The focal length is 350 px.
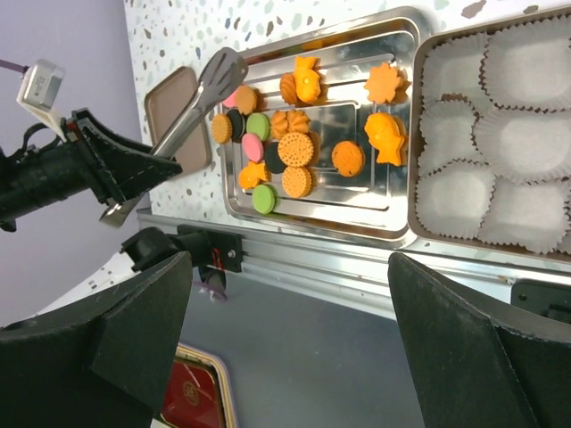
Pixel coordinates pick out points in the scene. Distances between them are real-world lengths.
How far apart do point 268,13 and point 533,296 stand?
0.47 meters

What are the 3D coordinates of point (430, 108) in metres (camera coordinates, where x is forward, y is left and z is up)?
(0.337, -0.133, 0.107)

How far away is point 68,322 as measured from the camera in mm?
76

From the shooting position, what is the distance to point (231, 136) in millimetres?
563

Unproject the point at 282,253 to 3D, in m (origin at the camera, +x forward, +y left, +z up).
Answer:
(0.552, 0.016, -0.054)

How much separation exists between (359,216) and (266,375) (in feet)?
1.19

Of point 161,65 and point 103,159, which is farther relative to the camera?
point 161,65

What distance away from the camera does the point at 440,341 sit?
0.317 ft

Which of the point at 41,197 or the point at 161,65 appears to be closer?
the point at 41,197

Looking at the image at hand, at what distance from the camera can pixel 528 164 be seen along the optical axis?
0.31 meters

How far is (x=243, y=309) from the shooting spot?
0.64m

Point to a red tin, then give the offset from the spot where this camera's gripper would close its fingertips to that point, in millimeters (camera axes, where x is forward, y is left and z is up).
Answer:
(188, 392), offset (635, 233, -373)

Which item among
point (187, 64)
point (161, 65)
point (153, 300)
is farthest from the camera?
point (161, 65)

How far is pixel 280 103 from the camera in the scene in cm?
49.8

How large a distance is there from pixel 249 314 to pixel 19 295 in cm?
47.4

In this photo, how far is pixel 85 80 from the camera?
2.471ft

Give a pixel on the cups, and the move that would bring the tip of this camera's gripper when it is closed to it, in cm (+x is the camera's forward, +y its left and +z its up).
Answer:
(526,134), offset (15.9, -20.9, 9.4)

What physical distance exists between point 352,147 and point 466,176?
136 millimetres

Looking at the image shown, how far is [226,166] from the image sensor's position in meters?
0.59

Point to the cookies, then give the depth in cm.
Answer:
(294, 150), 46.8 cm
